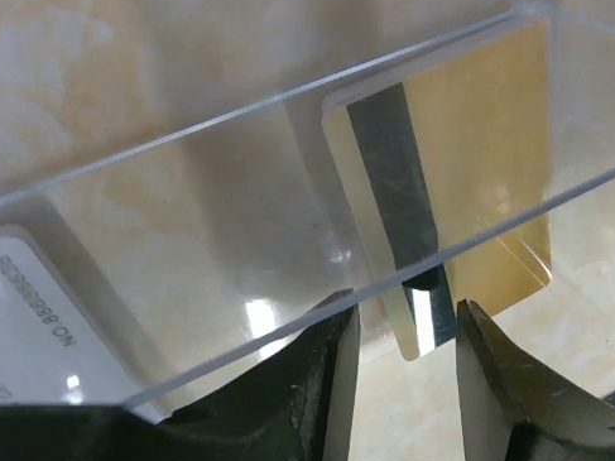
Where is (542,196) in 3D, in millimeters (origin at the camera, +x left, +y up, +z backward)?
(-69, 10, -152)

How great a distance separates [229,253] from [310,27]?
56mm

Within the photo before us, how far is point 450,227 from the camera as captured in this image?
14.4 cm

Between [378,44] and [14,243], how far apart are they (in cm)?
8.3

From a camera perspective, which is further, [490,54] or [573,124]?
[573,124]

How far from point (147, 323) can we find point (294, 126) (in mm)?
61

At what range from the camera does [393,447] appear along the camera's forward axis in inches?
8.70

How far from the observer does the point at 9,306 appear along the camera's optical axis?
0.126 meters

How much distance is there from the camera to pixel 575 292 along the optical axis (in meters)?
0.201

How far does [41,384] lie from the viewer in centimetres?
14.0

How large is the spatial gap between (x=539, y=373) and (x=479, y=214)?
64mm

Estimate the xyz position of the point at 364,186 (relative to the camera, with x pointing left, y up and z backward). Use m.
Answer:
(-0.014, 0.011, -0.133)

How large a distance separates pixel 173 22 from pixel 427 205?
72 mm

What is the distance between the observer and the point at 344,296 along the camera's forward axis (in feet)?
0.484

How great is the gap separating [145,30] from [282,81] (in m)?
0.027

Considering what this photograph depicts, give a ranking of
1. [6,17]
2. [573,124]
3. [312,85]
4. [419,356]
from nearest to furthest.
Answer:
1. [6,17]
2. [312,85]
3. [573,124]
4. [419,356]

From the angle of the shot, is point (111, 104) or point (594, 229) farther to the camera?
point (594, 229)

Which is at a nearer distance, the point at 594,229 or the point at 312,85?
the point at 312,85

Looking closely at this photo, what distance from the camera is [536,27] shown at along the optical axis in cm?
12.2

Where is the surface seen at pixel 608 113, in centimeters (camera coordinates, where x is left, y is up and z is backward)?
(-8.9, 3.5, -15.0)

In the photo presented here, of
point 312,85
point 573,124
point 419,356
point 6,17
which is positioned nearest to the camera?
point 6,17

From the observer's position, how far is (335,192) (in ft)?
0.444

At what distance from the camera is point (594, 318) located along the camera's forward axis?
22.0 centimetres
